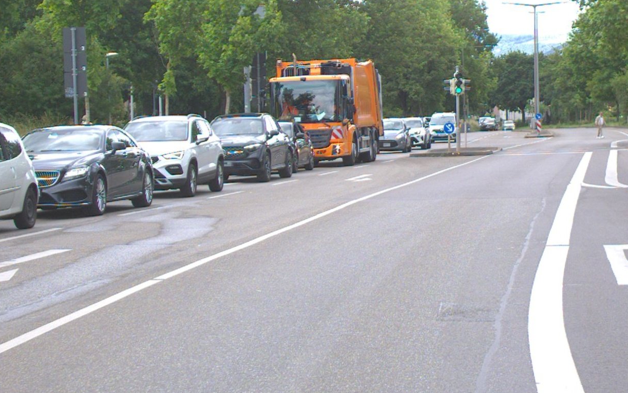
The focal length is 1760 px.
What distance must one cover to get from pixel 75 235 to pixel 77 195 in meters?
5.29

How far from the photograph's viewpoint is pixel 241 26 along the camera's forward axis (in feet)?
203

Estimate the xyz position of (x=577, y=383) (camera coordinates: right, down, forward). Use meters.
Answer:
(1.44, 1.01, 9.57)

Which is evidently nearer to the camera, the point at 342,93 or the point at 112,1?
the point at 112,1

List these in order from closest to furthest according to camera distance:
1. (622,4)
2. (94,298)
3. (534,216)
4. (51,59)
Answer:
(94,298) < (534,216) < (51,59) < (622,4)

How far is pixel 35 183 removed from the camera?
23405 mm

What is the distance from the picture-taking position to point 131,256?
58.0 feet

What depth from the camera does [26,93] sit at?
6562cm

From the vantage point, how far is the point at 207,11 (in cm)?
5446

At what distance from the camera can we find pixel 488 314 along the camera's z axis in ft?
41.4

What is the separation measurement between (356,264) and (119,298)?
11.3ft

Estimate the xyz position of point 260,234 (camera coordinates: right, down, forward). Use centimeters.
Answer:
(-63, 44, 2070)

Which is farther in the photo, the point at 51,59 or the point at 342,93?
the point at 51,59

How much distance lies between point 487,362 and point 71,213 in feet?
54.2

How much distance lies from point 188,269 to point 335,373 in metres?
6.27

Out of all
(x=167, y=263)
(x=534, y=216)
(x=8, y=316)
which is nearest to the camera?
(x=8, y=316)

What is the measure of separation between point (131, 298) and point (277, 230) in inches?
306

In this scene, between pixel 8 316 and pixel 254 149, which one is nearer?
pixel 8 316

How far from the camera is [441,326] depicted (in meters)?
12.0

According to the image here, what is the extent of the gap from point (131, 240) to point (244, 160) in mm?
20892

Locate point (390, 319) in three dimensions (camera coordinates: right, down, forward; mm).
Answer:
(538, 857, 12354)

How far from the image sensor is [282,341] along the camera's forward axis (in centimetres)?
1127

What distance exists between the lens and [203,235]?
20774 mm
